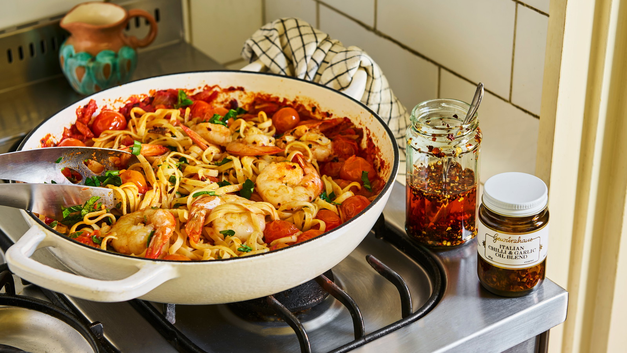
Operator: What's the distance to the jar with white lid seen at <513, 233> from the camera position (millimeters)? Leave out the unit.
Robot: 706
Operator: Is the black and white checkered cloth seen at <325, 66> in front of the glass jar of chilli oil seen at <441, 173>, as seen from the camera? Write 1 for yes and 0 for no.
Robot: 0
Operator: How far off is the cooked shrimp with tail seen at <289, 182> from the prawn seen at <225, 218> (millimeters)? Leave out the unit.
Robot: 71
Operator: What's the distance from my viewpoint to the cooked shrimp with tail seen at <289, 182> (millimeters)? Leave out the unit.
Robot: 782
